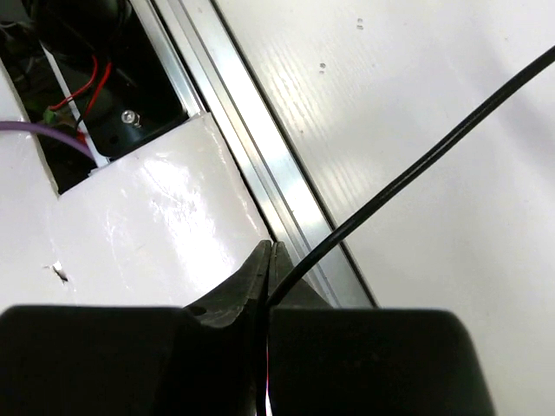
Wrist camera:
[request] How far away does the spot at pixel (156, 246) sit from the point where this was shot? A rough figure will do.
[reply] 238 millimeters
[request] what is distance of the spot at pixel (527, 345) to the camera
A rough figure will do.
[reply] 218 millimeters
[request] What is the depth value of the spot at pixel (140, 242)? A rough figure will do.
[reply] 239 millimeters
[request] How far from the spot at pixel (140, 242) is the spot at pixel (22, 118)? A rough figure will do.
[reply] 135 millimeters
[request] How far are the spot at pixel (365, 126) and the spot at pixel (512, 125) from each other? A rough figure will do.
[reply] 98 millimeters
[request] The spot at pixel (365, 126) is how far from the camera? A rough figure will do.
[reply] 237 millimeters
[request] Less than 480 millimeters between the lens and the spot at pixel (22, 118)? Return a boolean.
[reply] true
